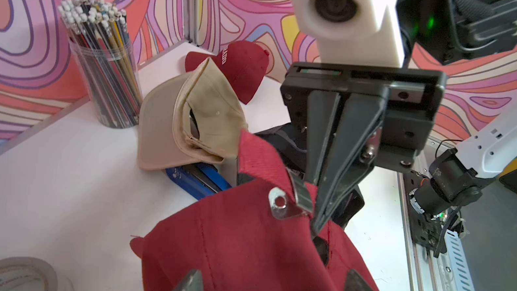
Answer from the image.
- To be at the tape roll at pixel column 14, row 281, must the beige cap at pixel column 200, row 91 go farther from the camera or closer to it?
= closer
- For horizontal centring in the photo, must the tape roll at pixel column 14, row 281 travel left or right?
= right
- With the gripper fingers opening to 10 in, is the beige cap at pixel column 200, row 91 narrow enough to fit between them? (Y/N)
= Y
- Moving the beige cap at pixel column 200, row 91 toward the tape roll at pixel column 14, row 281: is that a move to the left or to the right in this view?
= left
